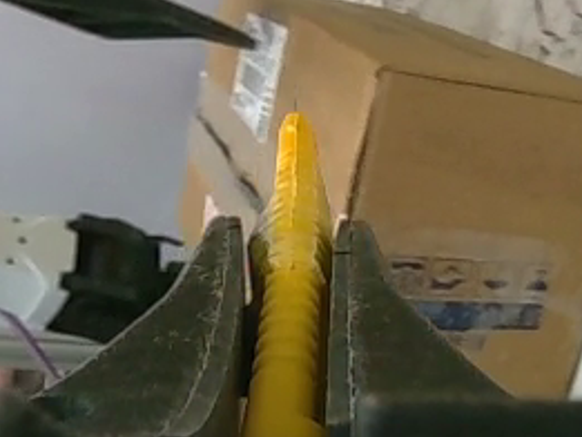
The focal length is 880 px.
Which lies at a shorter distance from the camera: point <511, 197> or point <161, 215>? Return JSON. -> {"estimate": "point <511, 197>"}
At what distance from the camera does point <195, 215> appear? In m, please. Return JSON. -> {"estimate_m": 0.447}
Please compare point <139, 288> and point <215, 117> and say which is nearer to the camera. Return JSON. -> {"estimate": "point <215, 117>"}
